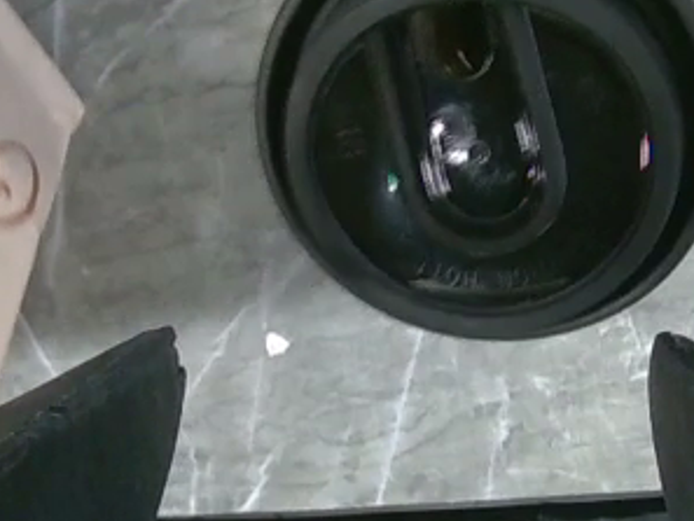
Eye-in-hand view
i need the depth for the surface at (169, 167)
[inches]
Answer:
11.7 in from the camera.
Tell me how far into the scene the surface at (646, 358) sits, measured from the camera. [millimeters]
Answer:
About 291 mm from the camera.
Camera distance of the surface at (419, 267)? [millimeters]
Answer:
The camera is 173 mm from the surface at (419, 267).
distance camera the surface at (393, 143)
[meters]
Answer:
About 0.163 m.
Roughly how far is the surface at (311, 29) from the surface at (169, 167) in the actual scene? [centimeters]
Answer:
Approximately 14.5 cm.
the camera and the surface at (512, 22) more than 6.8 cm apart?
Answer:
yes
